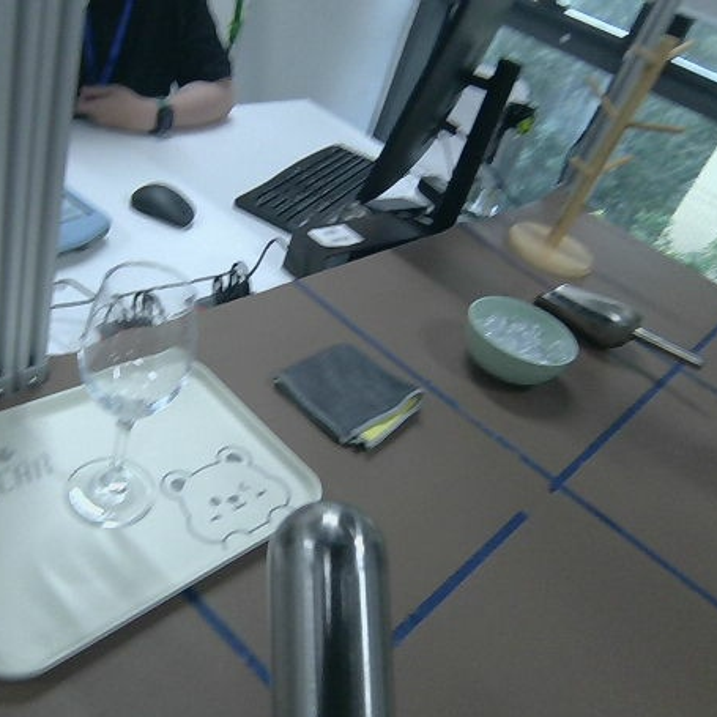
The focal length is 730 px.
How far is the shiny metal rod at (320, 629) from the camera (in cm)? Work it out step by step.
True span ≈ 2.2 cm
Endpoints: (273, 631), (388, 628)
Span in pixels = √((388 − 273)² + (631 − 628)²) = 115 px
Distance from the camera = focal length × true span / span in pixels = 730 × 2.2 / 115 = 14.0 cm
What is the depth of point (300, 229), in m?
1.135
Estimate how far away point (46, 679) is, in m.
0.465
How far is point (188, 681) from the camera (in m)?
0.488
